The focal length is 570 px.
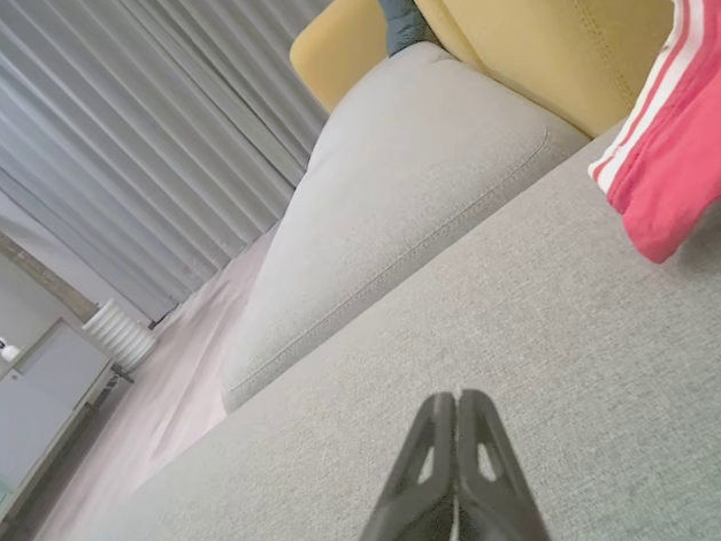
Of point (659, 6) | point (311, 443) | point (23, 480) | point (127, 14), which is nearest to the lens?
point (311, 443)

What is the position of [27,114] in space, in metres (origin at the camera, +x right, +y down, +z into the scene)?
(-1.982, -0.911, 3.903)

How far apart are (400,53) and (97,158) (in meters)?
2.45

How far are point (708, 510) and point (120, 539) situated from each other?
458 mm

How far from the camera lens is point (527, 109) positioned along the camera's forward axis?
0.72 metres

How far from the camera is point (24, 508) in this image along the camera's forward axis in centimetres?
283.3

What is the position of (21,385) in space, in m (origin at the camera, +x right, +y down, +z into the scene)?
(-1.543, 0.535, 2.786)

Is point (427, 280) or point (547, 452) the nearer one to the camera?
point (547, 452)

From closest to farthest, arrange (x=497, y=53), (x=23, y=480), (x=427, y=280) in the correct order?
(x=427, y=280) < (x=497, y=53) < (x=23, y=480)

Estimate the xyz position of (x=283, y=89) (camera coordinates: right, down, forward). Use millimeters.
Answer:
(-453, -1099, 3841)

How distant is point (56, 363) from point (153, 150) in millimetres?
1556

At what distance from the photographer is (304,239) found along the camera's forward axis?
88.4 cm

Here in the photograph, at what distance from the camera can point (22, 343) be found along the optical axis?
327.9cm

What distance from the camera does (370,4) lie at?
8.692ft

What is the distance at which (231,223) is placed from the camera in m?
4.18

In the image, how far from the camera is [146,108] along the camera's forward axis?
3892mm

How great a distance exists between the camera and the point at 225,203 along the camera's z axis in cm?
411.9

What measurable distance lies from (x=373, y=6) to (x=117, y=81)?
6.224ft

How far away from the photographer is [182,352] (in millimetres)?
3019

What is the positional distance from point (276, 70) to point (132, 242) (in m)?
1.53

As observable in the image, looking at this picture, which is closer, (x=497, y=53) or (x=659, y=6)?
(x=659, y=6)

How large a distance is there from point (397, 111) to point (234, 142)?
2895 millimetres

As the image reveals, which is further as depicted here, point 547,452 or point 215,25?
point 215,25
